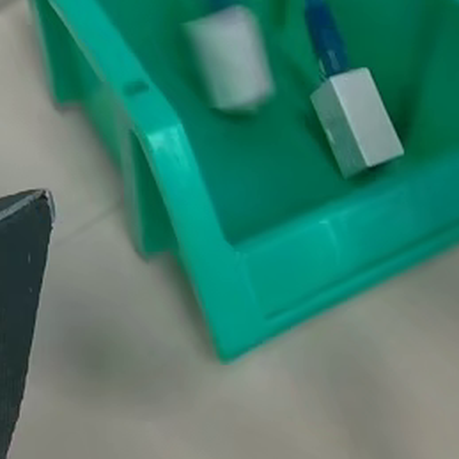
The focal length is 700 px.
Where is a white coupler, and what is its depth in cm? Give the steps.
Pixel: (358, 119)
Edge pixels: (336, 74), (374, 166)
Apparent size = sqrt((374 - 336)^2 + (166 - 74)^2) = 100 px
Physical size: about 3.4 cm
Depth = focal length * physical size / apparent size = 700 * 3.4 / 100 = 23.8 cm
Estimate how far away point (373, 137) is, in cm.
23.7
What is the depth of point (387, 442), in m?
0.187
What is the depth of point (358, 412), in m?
0.193
